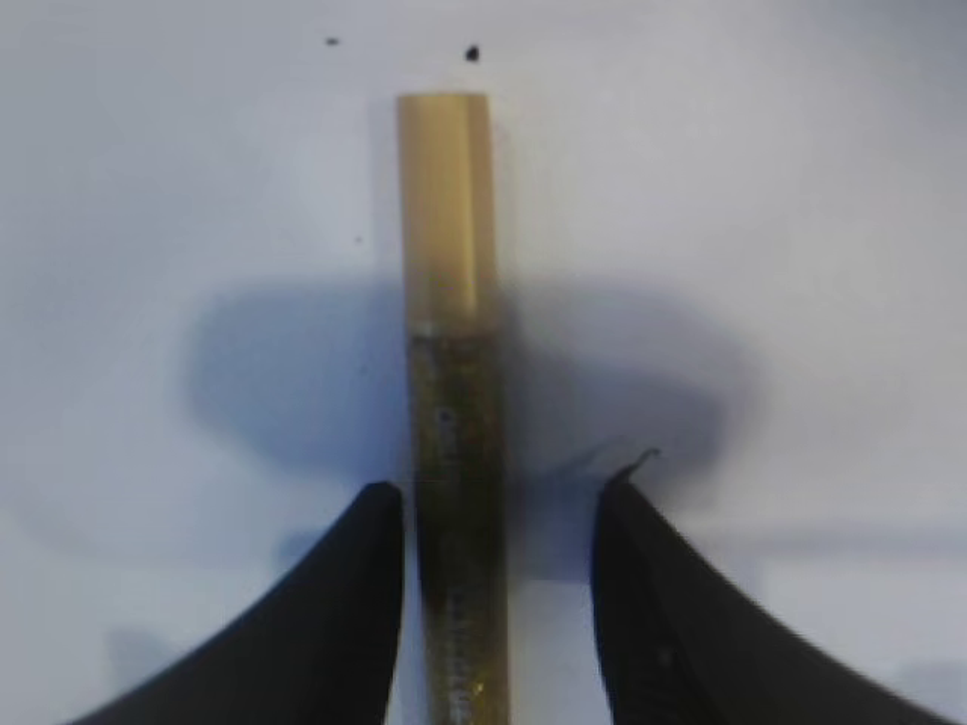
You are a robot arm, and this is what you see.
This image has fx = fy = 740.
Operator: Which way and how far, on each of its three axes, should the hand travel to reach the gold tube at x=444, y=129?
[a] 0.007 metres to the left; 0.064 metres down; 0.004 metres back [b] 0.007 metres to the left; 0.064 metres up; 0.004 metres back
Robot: b
